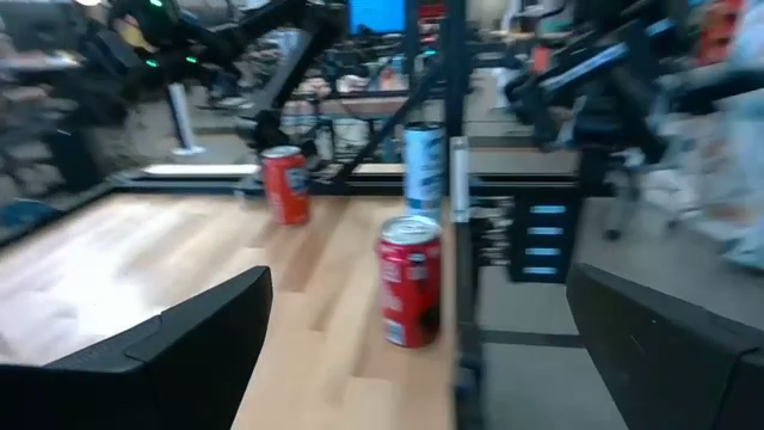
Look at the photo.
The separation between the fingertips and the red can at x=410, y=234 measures 23.9 centimeters.
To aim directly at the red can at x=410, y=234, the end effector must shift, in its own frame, down.
